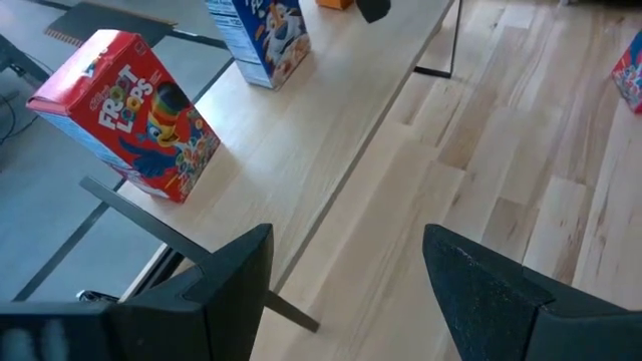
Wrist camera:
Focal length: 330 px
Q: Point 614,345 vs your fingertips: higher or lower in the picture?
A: Point 614,345 is lower in the picture.
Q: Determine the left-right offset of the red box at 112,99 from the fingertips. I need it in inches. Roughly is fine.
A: 6 in left, roughly.
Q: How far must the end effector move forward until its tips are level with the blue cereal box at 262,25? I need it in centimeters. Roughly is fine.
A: 22 cm in the pointing direction.
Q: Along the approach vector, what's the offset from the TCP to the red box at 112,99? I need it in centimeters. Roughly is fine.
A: Looks like 12 cm.
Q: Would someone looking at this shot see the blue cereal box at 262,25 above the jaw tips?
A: Yes.
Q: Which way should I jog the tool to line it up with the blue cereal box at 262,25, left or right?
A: That's left.
